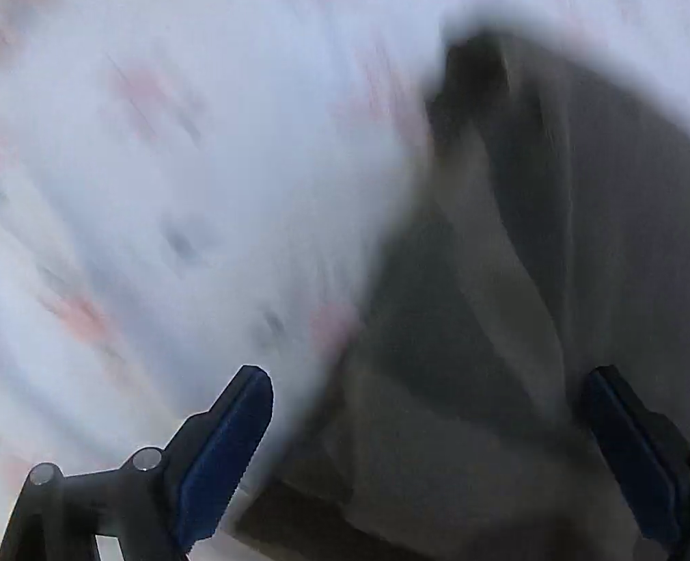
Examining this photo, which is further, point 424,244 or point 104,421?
point 424,244

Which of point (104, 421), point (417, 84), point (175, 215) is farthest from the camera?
point (417, 84)

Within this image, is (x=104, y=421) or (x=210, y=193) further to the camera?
(x=210, y=193)

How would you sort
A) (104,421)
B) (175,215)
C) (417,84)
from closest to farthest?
(104,421)
(175,215)
(417,84)

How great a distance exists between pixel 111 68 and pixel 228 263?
11.4cm

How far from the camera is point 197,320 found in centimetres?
14.6

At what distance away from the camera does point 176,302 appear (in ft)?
0.478

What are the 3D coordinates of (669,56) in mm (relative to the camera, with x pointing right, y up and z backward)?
(251, 181, -225)

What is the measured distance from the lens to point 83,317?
136 mm

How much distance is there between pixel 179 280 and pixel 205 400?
4.4 centimetres

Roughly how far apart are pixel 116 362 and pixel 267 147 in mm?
102

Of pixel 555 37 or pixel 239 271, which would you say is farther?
pixel 555 37

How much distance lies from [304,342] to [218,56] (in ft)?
0.432

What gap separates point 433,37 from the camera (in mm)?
190

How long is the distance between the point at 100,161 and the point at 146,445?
111 mm

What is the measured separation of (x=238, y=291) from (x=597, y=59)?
252 millimetres

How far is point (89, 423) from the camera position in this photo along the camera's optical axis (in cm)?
12.7

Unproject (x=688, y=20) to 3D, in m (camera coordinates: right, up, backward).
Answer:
(0.320, 0.255, -0.244)

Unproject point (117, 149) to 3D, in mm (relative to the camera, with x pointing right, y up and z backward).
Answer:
(-98, 52, -152)

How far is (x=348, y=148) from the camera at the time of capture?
171 millimetres

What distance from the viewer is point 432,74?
185 mm

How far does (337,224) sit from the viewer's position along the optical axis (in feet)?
0.536

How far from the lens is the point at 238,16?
0.568ft
